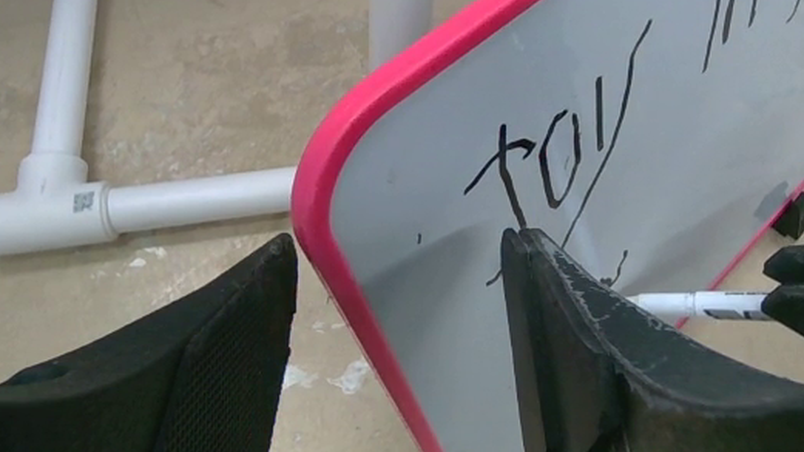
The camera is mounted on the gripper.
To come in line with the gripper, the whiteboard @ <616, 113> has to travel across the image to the left.
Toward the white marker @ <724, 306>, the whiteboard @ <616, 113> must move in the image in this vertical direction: down.
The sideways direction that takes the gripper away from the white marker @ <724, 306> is left.
